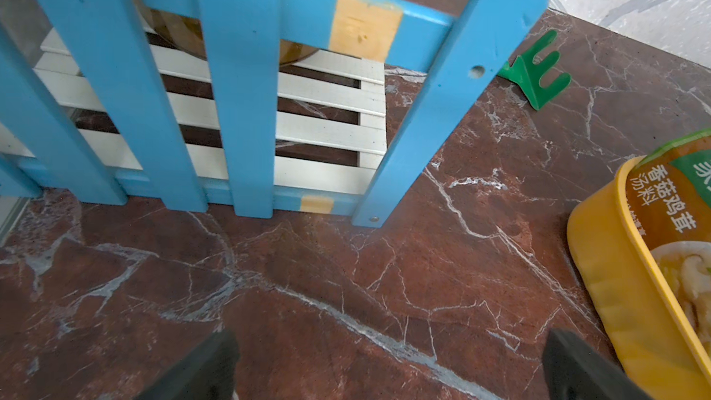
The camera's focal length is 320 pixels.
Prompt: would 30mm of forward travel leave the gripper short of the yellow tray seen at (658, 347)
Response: yes

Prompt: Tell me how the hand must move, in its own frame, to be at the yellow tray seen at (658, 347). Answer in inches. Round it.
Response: right 6in, down 4in, forward 3in

